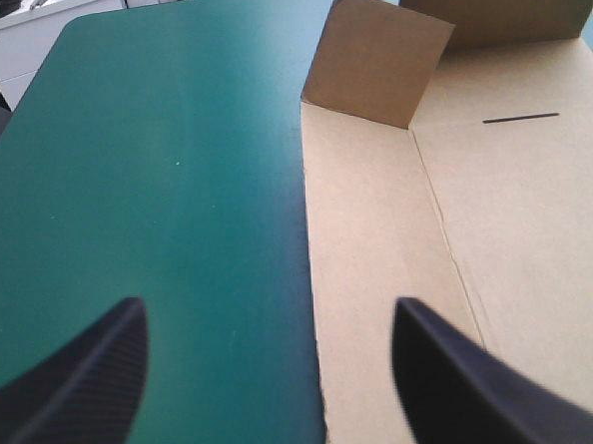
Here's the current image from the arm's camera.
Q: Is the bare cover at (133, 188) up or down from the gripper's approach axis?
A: down
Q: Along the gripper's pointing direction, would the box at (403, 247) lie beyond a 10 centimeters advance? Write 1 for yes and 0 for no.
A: 1
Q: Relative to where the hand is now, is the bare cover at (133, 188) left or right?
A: left
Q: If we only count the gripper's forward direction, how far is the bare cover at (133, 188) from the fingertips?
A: 29.1 centimeters
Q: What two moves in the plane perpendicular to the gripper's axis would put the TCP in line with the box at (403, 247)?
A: right 8.6 centimeters / down 6.7 centimeters
